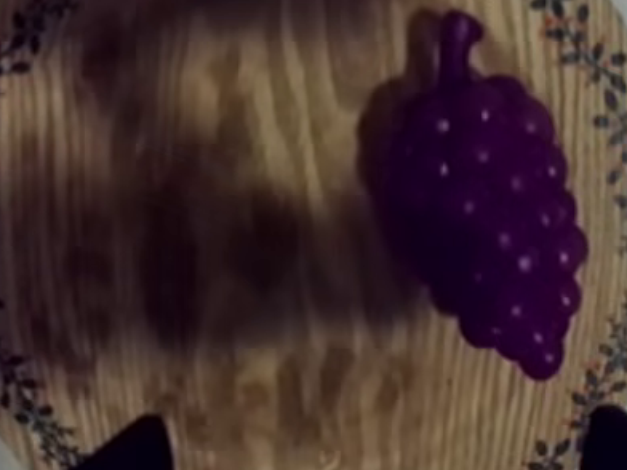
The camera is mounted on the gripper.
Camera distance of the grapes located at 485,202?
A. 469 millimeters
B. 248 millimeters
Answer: B.
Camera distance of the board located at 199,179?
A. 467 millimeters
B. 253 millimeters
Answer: B.
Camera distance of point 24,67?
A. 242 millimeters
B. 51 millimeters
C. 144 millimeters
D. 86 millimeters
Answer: A.
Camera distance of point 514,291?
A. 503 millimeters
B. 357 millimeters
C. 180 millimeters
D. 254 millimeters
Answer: D.
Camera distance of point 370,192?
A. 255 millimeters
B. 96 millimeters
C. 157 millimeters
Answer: A.
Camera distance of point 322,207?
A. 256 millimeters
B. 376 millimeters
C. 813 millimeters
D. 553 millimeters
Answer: A.
